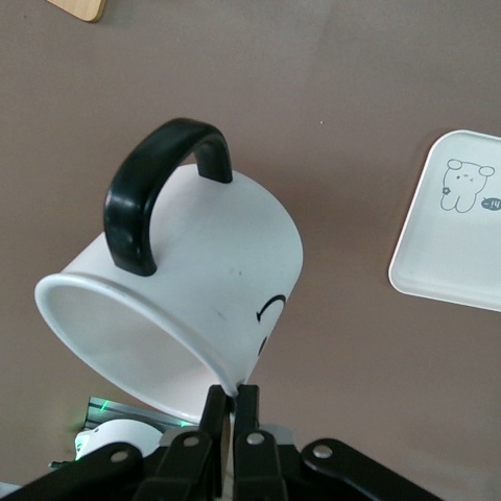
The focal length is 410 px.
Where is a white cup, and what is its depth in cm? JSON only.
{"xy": [179, 326], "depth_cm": 13.0}
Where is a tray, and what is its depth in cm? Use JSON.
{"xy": [497, 203], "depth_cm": 50.5}
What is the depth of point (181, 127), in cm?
13.5
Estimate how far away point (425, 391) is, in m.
0.63
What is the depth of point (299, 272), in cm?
19.2
